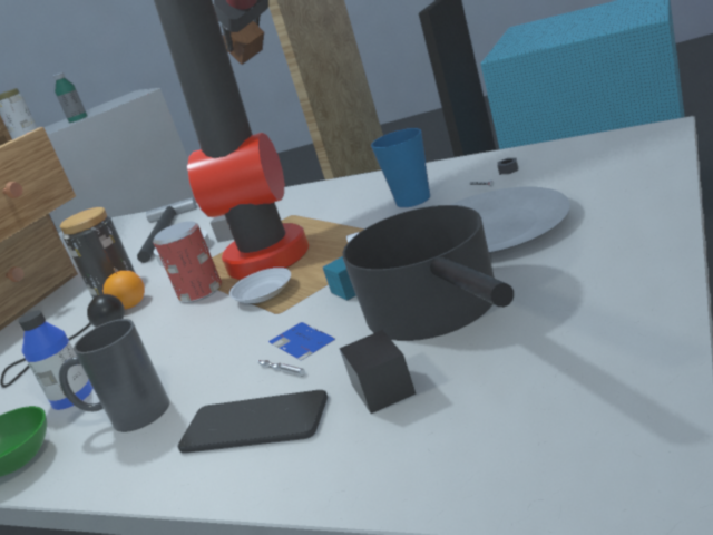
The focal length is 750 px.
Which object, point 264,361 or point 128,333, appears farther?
point 264,361

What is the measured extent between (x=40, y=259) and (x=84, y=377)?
490mm

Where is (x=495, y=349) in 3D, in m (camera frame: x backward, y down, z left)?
(-0.800, 0.087, -0.146)

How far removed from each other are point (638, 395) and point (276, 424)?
351mm

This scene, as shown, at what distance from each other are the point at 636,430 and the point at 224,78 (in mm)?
764

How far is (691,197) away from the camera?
986mm

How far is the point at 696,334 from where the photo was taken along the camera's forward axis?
723 mm

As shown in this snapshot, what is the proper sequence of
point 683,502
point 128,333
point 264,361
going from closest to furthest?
point 683,502 < point 128,333 < point 264,361

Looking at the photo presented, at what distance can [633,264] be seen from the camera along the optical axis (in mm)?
876

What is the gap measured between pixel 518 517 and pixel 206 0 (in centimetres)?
84.8

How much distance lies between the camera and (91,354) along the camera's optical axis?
82.1cm

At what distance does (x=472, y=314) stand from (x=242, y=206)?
44.6cm

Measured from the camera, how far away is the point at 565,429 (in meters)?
0.656

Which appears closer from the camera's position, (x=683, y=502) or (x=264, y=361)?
(x=683, y=502)

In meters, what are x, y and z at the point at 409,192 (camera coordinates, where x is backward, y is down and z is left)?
(-1.242, -0.124, -0.087)

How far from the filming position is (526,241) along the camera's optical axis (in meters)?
1.012

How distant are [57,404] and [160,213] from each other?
2.403ft

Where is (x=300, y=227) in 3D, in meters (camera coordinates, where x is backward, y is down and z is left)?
(-1.218, -0.064, 0.092)

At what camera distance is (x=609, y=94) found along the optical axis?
86.81 inches

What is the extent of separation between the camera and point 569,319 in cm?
81.1

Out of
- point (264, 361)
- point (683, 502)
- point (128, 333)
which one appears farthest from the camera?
point (264, 361)

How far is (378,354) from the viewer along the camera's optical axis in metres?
0.761
